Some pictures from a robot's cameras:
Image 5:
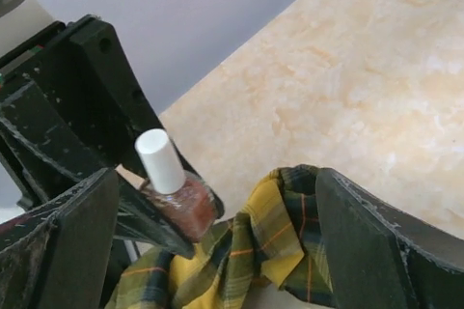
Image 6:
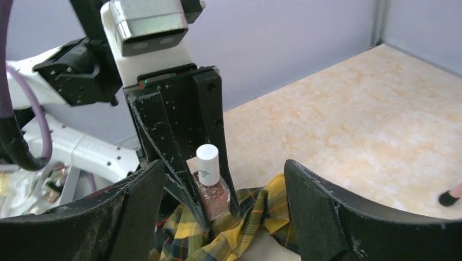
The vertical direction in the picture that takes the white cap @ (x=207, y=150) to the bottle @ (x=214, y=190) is down.
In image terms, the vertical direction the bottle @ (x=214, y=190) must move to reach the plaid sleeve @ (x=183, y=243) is down.
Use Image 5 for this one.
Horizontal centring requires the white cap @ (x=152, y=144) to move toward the right.
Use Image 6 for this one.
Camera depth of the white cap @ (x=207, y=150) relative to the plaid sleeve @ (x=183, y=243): closer.
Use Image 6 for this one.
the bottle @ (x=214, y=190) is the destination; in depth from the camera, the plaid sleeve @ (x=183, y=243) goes closer
